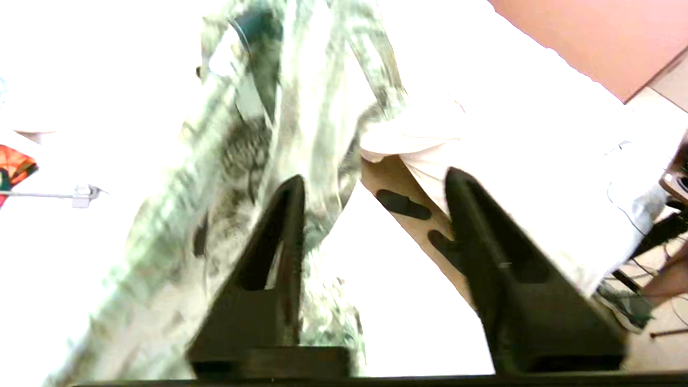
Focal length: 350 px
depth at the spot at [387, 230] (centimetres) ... 81.7
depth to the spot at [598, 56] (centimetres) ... 213.6
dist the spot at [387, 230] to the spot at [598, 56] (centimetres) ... 222.6
